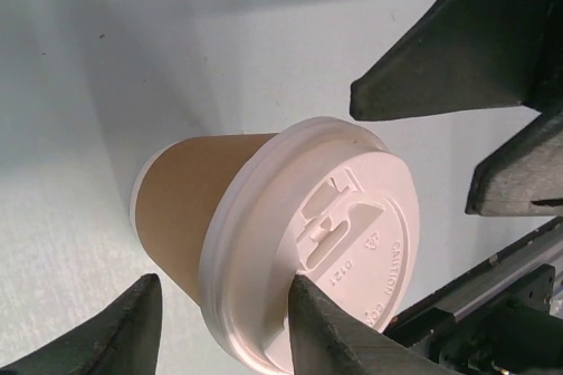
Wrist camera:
Relative to the gripper, the white plastic lid is on the right.
Looking down the gripper's axis, the fingertips are behind the white plastic lid by 0.01m.
